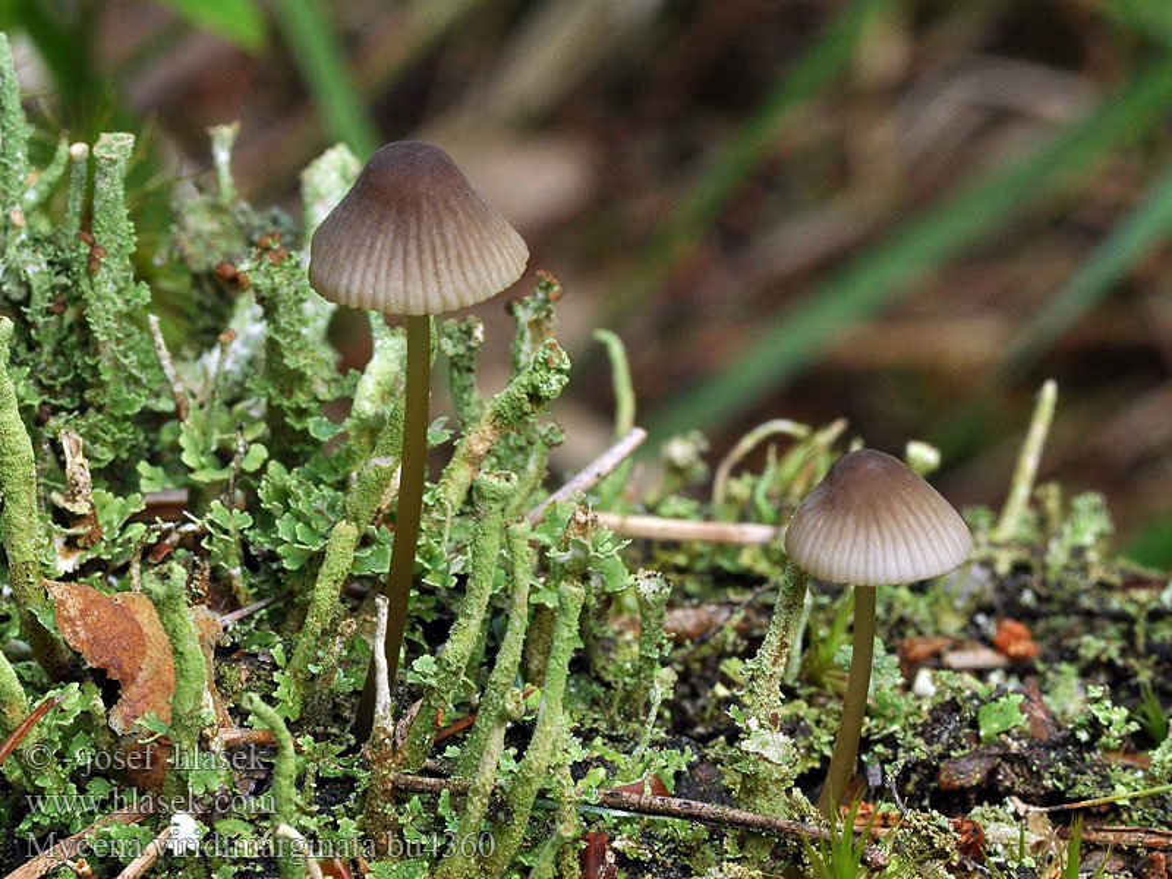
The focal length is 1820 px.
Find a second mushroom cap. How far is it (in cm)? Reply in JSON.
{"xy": [875, 525], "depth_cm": 14.8}
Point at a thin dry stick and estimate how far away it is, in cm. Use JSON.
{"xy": [664, 812], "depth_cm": 15.3}
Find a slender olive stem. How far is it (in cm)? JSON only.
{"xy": [405, 512], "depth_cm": 15.5}
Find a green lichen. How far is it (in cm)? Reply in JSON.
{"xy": [468, 613], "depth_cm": 14.9}
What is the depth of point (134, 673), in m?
0.15
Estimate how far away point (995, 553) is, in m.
0.21
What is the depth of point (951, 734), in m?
0.17
